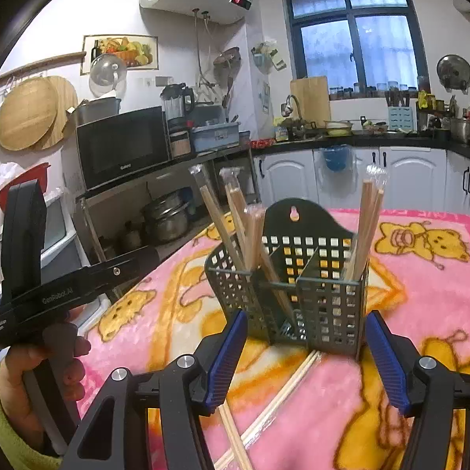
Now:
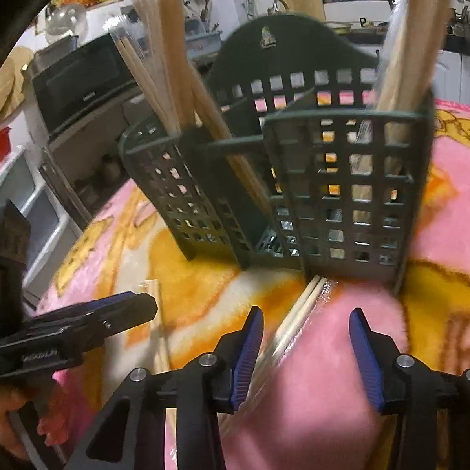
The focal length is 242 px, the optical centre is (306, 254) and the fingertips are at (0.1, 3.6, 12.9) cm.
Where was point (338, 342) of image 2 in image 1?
[324, 383]
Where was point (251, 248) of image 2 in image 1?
[277, 333]
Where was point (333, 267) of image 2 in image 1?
[323, 345]
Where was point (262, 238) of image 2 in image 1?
[282, 327]
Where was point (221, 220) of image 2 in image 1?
[264, 317]
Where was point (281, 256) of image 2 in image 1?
[295, 339]
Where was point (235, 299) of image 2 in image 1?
[267, 361]
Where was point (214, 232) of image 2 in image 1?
[257, 323]
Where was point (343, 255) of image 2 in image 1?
[328, 339]
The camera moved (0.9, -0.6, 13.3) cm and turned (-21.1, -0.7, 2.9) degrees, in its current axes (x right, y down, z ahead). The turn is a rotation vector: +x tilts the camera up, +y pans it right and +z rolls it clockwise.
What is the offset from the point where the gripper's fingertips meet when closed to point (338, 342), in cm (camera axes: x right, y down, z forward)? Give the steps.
In image 1: (324, 383)
Lens distortion: too large to triangulate
Depth ≈ 12.8 cm
Right of the camera ≈ 1.8 cm
Down from the camera ≈ 4.9 cm
Offset = (right, down, depth) − fingertips = (1.8, 4.9, 12.8) − (0.1, 3.6, 12.9) = (1.7, 1.3, -0.1) cm
If I closed now, would that point be between the fingertips? maybe
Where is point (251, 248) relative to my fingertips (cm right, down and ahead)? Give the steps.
In image 1: (277, 333)
Lens distortion: small
With the camera's turn undone = (277, 333) rotated by (21.1, 0.7, -2.9) degrees = (283, 242)
Disparity in x = 283 − 251 = 32 px
Pixels from centre = 283 − 306 = -23 px
Depth = (focal length × move right − pixels from centre × move ahead) / disparity = (242 × 0.9 − (-23) × 13.3) / 32 = (217.8 − (-305.9)) / 32 = 523.7 / 32 = 16.4 cm
Right of the camera = (x − centre x) × depth / focal length = (251 − 306) × 16.4 / 242 = -3.7 cm
Down from the camera = (y − centre y) × depth / focal length = (248 − 254) × 16.4 / 242 = -0.4 cm
Offset = (right, down, depth) − fingertips = (-3.7, -0.4, 16.4) − (0.1, 3.6, 12.9) = (-3.8, -4.0, 3.5) cm
If I closed now, would that point be between the fingertips? no
